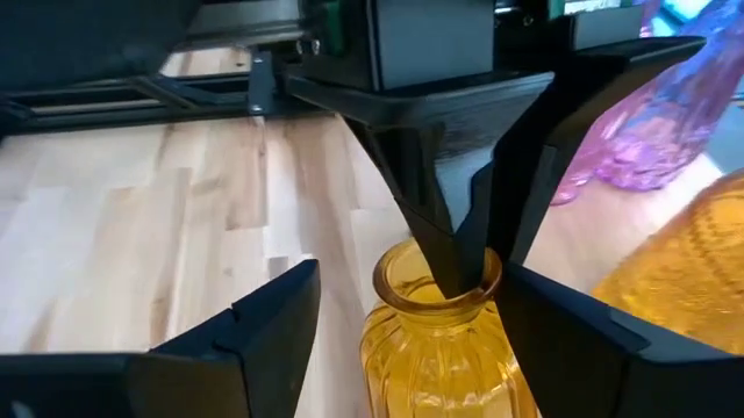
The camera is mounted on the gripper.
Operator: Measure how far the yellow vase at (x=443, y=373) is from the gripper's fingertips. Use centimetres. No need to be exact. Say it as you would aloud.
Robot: Three centimetres
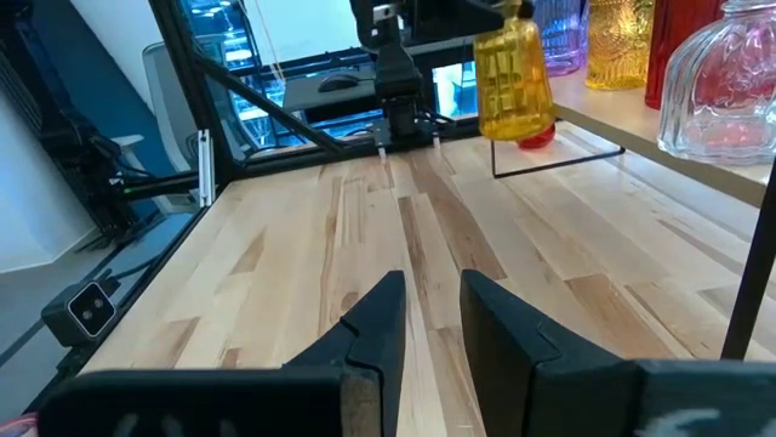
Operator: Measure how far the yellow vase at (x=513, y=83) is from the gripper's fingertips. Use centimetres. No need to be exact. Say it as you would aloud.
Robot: Twenty-eight centimetres
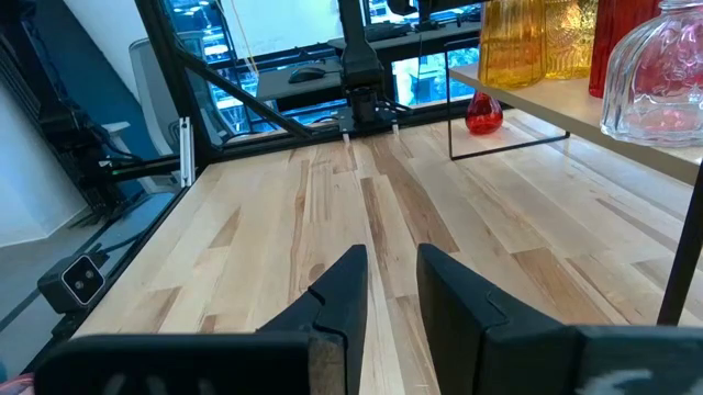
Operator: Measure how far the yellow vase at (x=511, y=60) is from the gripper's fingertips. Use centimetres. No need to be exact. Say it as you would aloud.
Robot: Thirty-two centimetres
